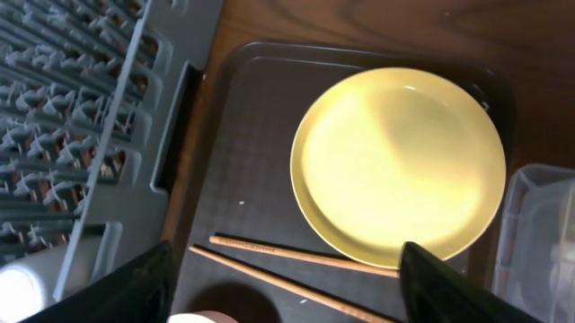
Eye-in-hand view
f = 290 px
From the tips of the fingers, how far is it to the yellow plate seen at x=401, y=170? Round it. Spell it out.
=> Twenty-two centimetres
